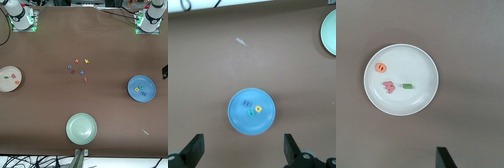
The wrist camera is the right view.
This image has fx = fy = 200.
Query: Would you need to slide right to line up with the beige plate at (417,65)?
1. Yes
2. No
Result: 1
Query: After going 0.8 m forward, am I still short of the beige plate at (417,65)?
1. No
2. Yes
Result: 1
